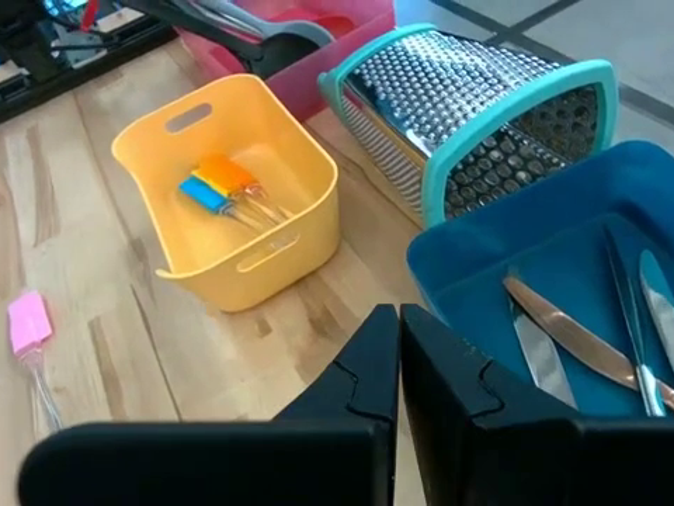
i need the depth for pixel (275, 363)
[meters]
0.337 meters.
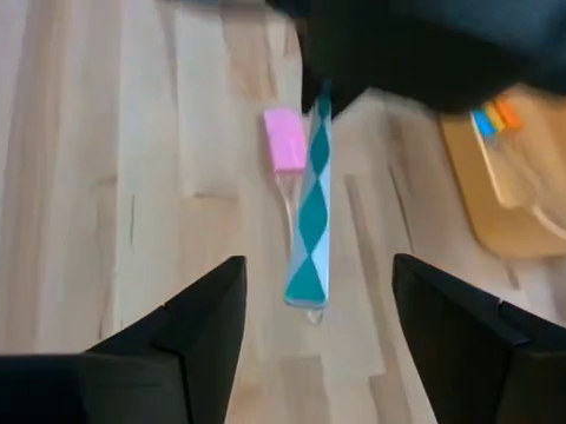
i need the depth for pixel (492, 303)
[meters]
0.075 meters.
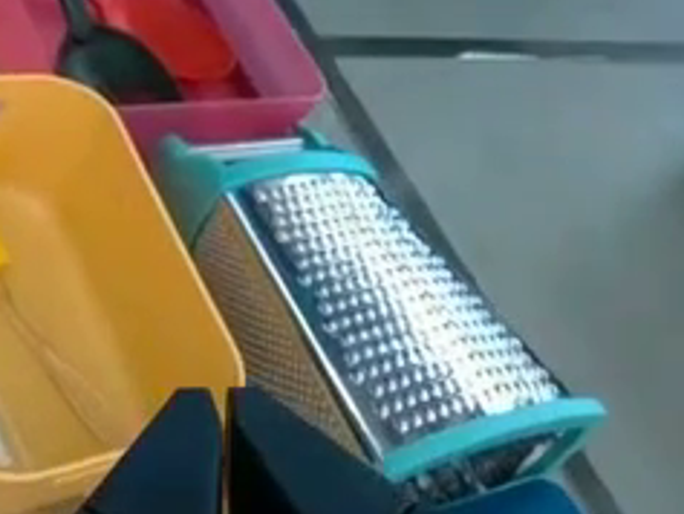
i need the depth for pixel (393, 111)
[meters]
2.339 meters.
